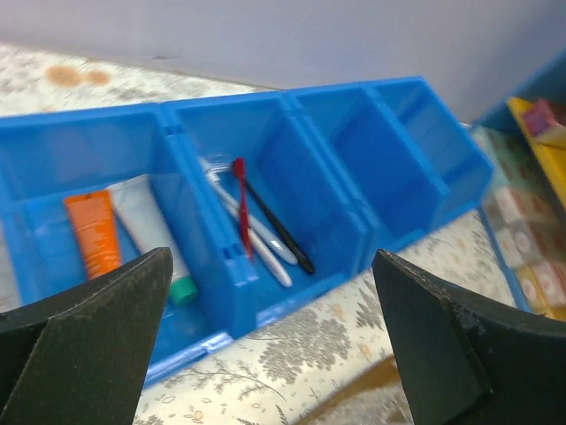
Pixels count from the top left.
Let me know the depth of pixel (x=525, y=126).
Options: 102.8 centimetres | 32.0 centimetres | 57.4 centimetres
57.4 centimetres
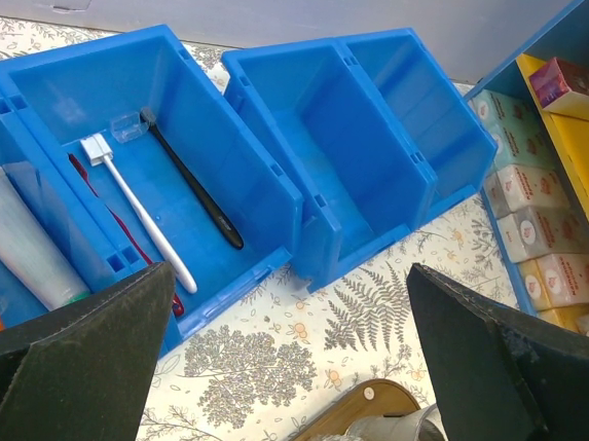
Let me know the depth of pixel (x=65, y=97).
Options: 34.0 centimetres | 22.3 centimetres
34.0 centimetres
